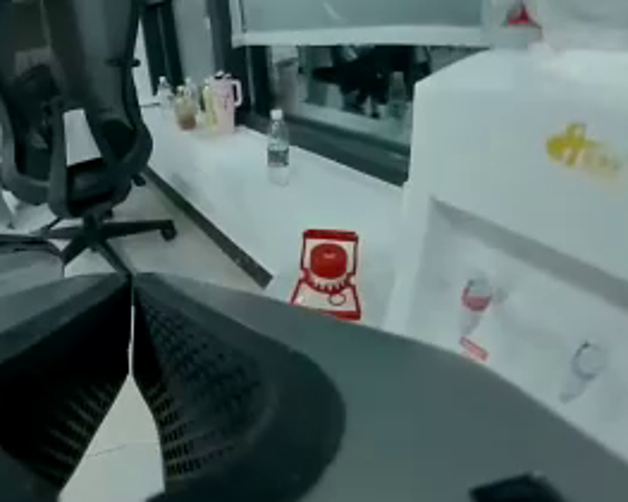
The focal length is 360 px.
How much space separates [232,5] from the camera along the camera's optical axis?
1.23m

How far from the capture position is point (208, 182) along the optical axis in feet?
4.39

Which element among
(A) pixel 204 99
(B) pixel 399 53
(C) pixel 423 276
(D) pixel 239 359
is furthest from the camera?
(A) pixel 204 99

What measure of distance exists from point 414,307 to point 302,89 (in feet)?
3.78

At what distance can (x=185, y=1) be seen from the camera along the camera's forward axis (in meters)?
1.60

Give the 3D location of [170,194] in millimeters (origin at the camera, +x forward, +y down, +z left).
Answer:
(1680, -246, 674)

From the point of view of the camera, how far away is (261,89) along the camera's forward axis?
58.70 inches

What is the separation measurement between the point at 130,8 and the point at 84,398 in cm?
101.7

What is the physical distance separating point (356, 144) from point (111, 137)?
31.11 inches

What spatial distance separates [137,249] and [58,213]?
0.53m

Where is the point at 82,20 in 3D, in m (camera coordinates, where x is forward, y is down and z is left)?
(0.650, -0.565, 0.553)

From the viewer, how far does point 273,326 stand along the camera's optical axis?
9.2cm

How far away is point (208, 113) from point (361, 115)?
2.108 feet

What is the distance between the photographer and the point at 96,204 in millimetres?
955

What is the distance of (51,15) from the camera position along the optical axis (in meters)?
0.58

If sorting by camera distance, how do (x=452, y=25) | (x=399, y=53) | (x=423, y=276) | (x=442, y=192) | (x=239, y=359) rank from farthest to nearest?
(x=399, y=53) → (x=452, y=25) → (x=423, y=276) → (x=442, y=192) → (x=239, y=359)

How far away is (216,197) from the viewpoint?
1.34m

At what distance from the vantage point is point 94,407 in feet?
0.31

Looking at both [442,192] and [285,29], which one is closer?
[442,192]

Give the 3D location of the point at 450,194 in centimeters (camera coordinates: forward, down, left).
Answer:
(33.8, -4.2, -11.8)

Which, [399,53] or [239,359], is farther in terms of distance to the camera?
[399,53]

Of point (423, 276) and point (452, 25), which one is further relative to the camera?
point (452, 25)

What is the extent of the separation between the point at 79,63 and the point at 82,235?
701 mm
